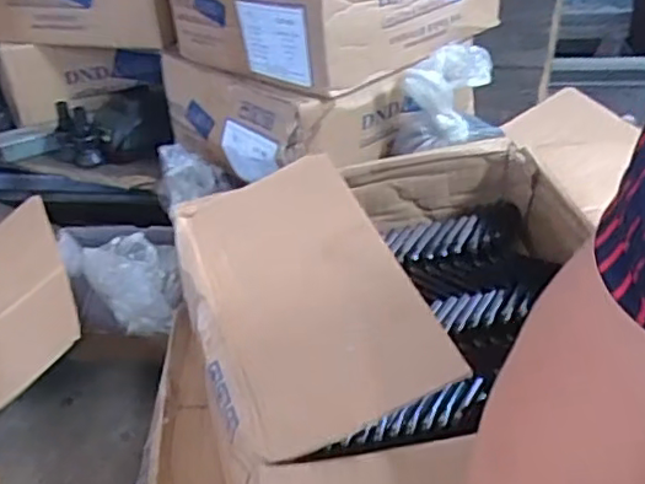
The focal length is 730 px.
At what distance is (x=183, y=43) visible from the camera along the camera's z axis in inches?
36.42

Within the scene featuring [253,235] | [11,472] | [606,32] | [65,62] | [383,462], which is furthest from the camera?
[606,32]

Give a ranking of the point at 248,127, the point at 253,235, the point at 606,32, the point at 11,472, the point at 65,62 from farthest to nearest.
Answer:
the point at 606,32, the point at 65,62, the point at 248,127, the point at 11,472, the point at 253,235

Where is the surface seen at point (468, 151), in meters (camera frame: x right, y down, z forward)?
(0.129, -0.080, 0.651)

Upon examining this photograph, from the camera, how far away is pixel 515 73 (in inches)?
44.79

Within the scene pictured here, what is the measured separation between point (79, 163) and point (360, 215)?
575mm

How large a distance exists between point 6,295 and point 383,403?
1.841 feet

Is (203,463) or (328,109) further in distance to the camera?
(328,109)

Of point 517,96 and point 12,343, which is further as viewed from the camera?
point 517,96

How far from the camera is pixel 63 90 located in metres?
1.08

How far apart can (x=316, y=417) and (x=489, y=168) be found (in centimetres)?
30.8

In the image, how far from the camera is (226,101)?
0.87 m

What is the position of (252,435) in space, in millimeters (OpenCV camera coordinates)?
(-45, 124, 468)

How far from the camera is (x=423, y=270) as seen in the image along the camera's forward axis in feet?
2.12

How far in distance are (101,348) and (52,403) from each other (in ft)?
0.32

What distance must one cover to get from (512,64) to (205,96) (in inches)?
21.08

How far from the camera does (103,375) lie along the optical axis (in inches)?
34.80

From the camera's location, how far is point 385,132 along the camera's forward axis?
84.8cm

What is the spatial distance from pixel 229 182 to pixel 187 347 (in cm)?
28.7

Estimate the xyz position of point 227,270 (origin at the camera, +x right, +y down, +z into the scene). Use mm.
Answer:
(-73, 22, 566)

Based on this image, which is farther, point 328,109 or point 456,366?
point 328,109

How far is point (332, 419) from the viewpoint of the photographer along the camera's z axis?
1.521 ft

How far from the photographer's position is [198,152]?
3.014ft
